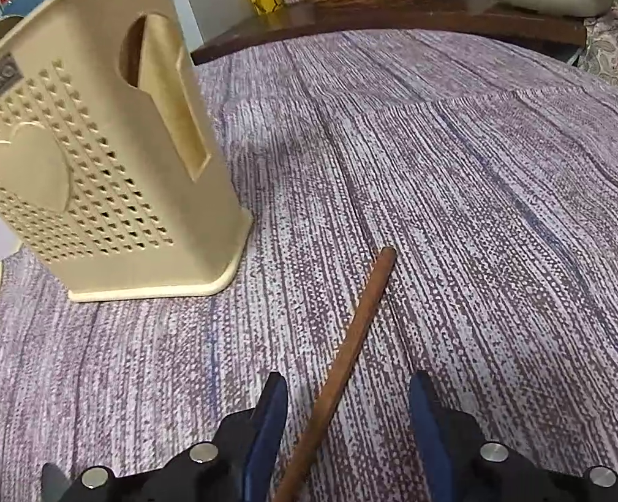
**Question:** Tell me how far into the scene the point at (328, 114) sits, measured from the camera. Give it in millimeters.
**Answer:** Roughly 280 mm

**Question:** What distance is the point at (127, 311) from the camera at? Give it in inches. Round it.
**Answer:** Roughly 8 in

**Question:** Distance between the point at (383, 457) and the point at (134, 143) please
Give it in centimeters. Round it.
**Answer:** Roughly 14 cm

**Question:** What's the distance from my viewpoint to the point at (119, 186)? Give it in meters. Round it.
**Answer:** Roughly 0.14 m

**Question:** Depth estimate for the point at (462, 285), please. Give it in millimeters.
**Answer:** Roughly 151 mm

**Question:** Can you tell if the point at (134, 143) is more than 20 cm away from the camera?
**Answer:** No

